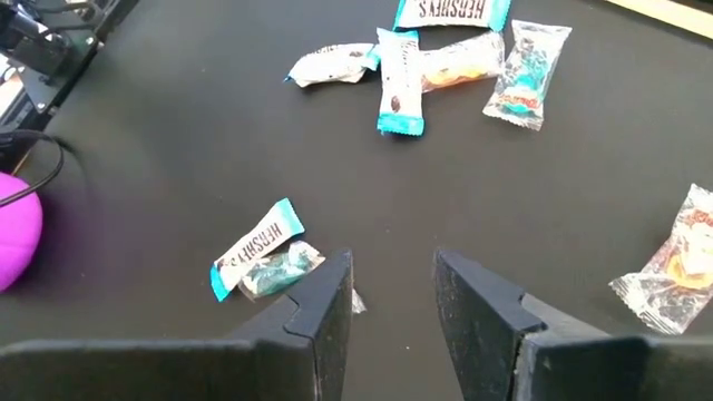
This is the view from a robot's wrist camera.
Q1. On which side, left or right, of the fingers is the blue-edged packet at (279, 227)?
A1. Left, no doubt.

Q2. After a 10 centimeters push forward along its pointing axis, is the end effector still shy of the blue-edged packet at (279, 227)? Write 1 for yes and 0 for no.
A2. 1

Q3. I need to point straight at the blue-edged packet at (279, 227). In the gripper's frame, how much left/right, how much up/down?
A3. It's 7.9 centimeters to the left and 6.7 centimeters down in the gripper's frame.

